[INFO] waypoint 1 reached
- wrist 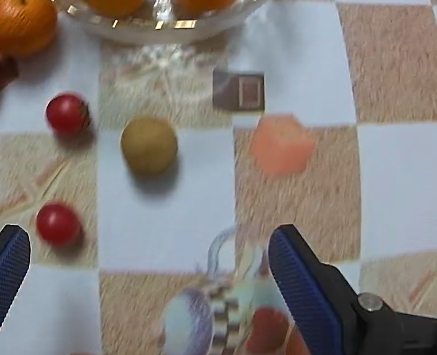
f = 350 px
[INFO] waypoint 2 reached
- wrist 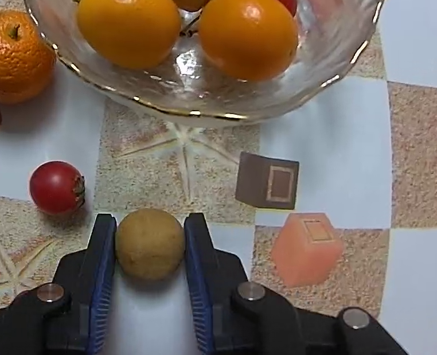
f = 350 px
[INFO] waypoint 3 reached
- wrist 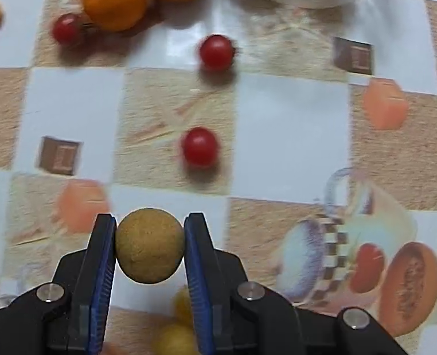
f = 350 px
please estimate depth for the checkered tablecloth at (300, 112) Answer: 181 millimetres
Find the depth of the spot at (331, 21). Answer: 184 millimetres
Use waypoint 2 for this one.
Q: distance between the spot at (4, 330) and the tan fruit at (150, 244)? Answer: 55 millimetres
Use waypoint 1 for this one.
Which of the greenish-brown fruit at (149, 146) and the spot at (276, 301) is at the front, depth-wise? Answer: the greenish-brown fruit at (149, 146)
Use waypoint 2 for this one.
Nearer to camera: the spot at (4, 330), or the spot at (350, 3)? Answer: the spot at (4, 330)
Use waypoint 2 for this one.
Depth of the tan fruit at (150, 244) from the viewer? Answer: 109 millimetres
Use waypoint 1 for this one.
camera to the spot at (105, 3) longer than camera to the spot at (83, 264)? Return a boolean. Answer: false
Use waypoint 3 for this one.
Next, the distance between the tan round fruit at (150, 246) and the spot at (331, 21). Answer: 161 millimetres
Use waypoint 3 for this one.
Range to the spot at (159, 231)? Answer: 109 millimetres
